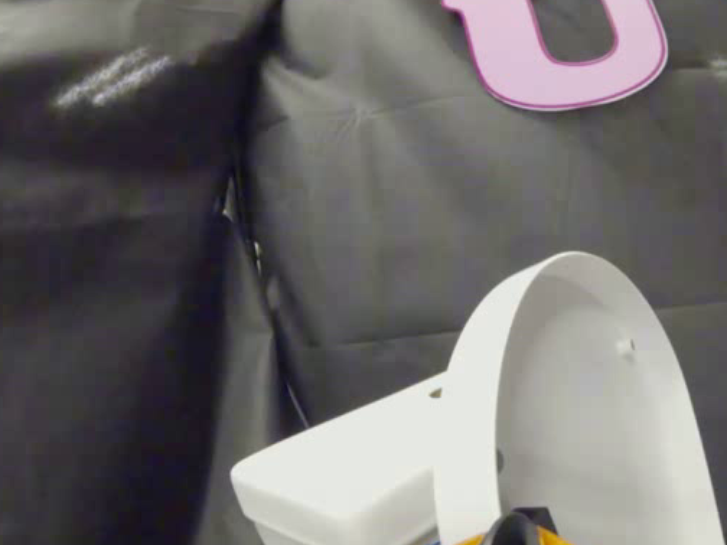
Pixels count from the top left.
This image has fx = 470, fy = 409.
Operator: Camera-to-point at [310, 156] range? Spell it out.
Robot: Seventy-one centimetres.
Operator: The point at [222, 68] or the point at [592, 29], farther from camera?
Robot: The point at [222, 68].
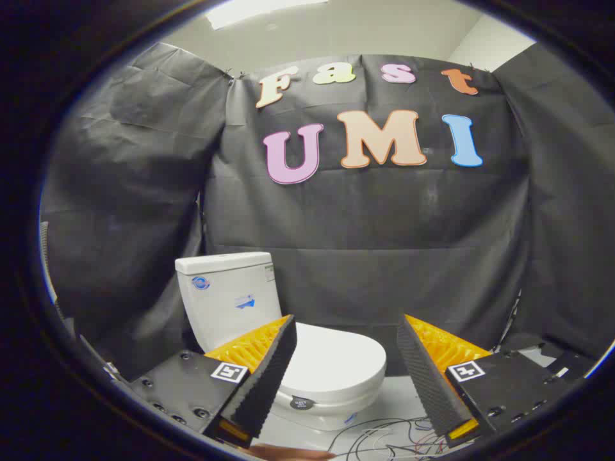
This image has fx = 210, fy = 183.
Operator: Camera-to-point at [218, 262] range? Spell it out.
Robot: Fifty-five centimetres.
Operator: The point at [351, 153] or the point at [239, 242], farther from camera?
Robot: The point at [239, 242].
